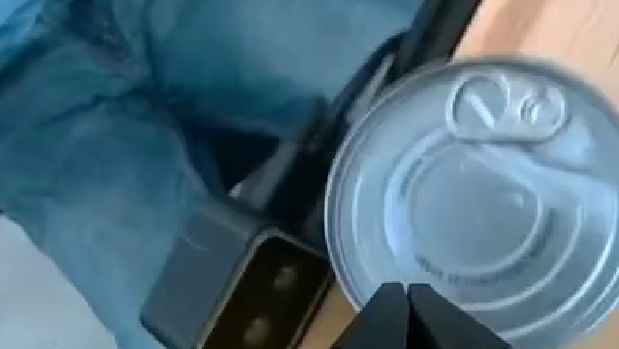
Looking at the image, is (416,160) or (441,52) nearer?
(416,160)

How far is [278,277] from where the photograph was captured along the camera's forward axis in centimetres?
15.5

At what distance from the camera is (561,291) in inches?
4.60

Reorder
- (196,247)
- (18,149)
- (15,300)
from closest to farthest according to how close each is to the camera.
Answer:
(196,247) < (18,149) < (15,300)

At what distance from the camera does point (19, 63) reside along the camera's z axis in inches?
16.55

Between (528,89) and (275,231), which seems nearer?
(528,89)

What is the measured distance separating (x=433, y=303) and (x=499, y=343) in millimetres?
18

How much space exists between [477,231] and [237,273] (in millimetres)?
66

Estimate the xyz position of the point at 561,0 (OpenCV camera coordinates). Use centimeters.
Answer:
(8.8, -6.1, 17.8)

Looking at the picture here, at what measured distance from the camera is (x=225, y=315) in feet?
0.467

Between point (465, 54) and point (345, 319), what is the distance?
105 millimetres

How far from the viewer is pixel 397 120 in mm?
131

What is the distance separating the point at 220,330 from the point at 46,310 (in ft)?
4.867

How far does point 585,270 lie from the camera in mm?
117

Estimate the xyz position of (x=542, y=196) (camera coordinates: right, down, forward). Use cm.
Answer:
(5.7, 0.5, 12.1)

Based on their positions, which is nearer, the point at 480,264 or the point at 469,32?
the point at 480,264

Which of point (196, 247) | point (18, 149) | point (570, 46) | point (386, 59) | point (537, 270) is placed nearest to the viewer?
point (537, 270)

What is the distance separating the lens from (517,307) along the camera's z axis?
0.117 meters

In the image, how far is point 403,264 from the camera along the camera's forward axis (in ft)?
0.402

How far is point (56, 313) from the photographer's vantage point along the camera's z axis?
140.1 centimetres

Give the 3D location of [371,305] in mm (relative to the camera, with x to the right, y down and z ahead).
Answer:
(11, 23, 89)

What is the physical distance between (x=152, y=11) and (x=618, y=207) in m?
0.380
